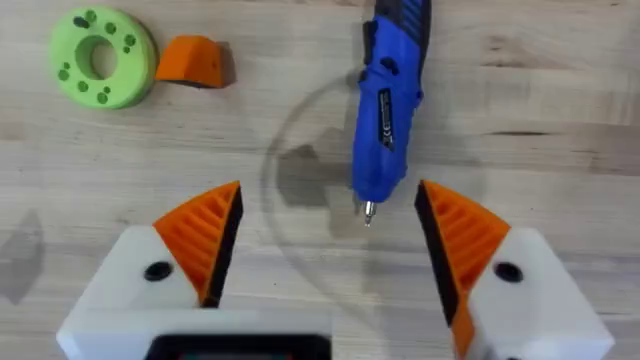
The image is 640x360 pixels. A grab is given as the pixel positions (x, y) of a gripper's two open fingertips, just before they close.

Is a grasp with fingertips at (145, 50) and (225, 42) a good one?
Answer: Yes

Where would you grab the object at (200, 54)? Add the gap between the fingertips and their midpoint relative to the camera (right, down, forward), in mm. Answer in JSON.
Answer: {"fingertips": [[180, 12], [186, 108]], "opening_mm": 71, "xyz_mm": [-107, -86, 278]}

